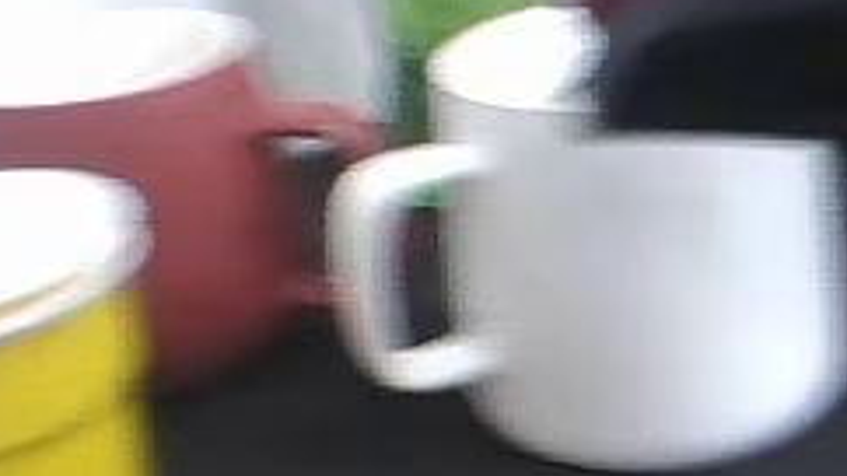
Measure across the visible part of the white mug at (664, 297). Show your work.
Real size ~ 11.8 cm
Edges: (393, 150), (843, 394)
Size in the image = sqrt((843 - 393)**2 + (394 - 150)**2) = 512 px
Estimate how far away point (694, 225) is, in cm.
35.0
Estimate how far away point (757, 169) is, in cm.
35.0
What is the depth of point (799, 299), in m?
0.371
